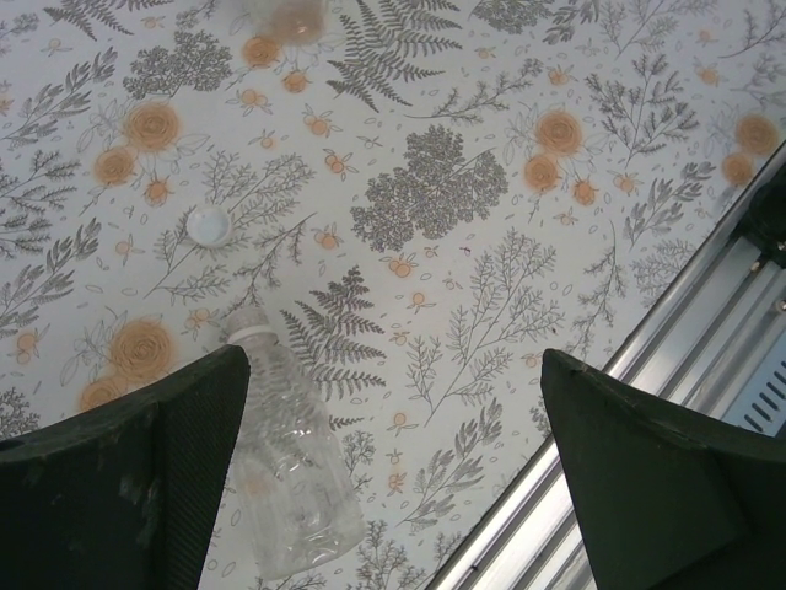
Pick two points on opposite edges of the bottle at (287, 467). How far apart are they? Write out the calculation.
Physical size ≈ 17.7 cm
Edges: (241, 309), (317, 566)
Apparent size = √((317 − 241)² + (566 − 309)²) = 268 px
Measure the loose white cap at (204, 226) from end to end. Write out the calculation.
Physical size ≈ 3.4 cm
Edges: (186, 226), (231, 226)
Apparent size = 231 − 186 = 45 px
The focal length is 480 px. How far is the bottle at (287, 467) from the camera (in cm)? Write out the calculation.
Depth = focal length × physical size ÷ apparent size = 480 × 17.7 ÷ 268 = 31.7 cm
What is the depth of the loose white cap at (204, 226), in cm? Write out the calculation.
Depth = focal length × physical size ÷ apparent size = 480 × 3.4 ÷ 45 = 36.3 cm
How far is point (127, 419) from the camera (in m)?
0.09
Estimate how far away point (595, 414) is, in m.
0.10
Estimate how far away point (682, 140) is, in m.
0.41
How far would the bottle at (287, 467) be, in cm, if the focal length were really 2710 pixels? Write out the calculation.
Depth = focal length × physical size ÷ apparent size = 2710 × 17.7 ÷ 268 = 179.0 cm
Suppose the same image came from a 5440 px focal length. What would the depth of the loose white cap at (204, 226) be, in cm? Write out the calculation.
Depth = focal length × physical size ÷ apparent size = 5440 × 3.4 ÷ 45 = 411.0 cm
